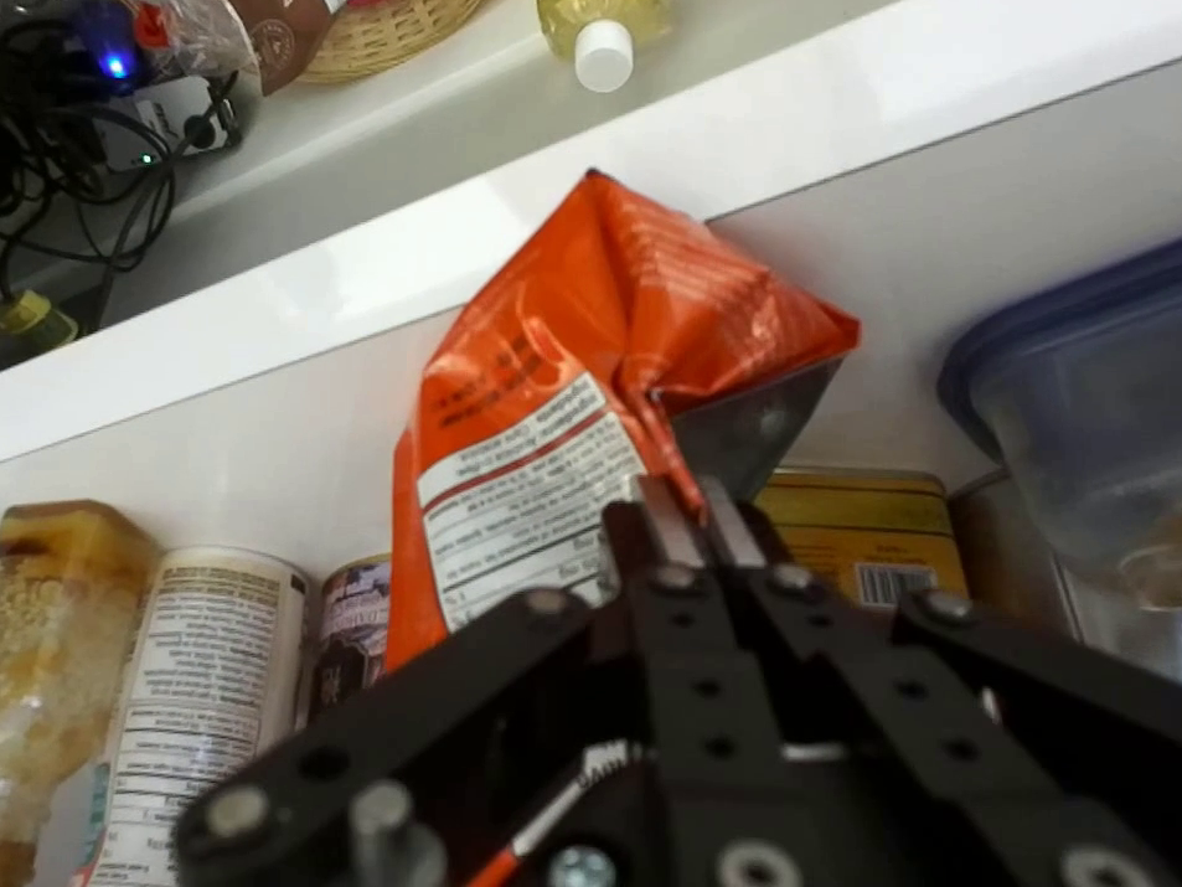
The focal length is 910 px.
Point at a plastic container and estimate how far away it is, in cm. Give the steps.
Location: (1140, 429)
Edge pixels: (1118, 263), (1118, 591)
Span in pixels = 591 - 263 = 328 px
Physical span ≈ 6.8 cm
Depth = focal length · physical span / span in pixels = 910 · 6.8 / 328 = 18.9 cm
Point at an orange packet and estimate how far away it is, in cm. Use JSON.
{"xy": [488, 365], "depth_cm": 18.2}
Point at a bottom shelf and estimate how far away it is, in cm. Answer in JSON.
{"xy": [333, 280], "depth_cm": 23.0}
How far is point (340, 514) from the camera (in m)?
0.292
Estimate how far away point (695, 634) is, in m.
0.113
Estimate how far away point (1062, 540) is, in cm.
19.0
